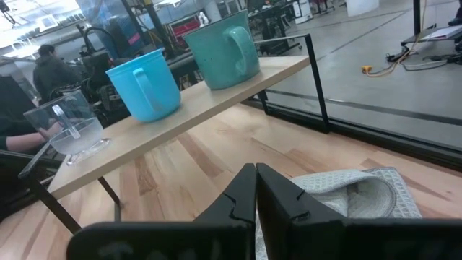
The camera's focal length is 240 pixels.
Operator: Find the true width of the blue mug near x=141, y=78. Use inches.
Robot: 3.1 inches.
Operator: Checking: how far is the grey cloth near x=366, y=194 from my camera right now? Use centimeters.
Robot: 25.7 centimeters.
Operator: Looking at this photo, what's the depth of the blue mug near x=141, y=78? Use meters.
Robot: 0.311 meters.
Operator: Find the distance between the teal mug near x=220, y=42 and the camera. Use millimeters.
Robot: 338 millimeters.
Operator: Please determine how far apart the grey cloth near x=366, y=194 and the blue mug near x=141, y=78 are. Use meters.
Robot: 0.308 meters.
